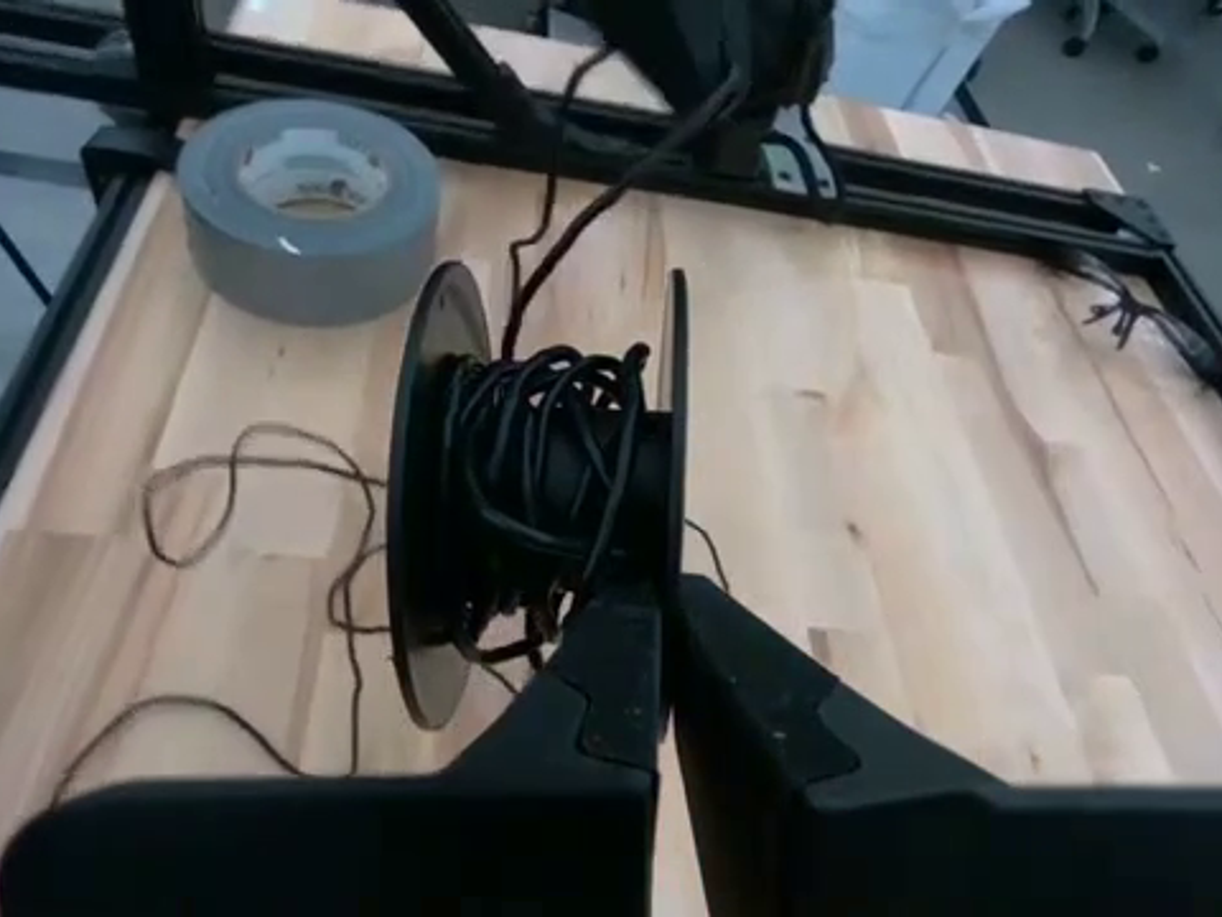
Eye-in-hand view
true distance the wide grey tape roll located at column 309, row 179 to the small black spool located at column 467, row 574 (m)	0.416
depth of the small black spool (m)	0.124
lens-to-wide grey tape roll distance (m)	0.471
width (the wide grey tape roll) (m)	0.123
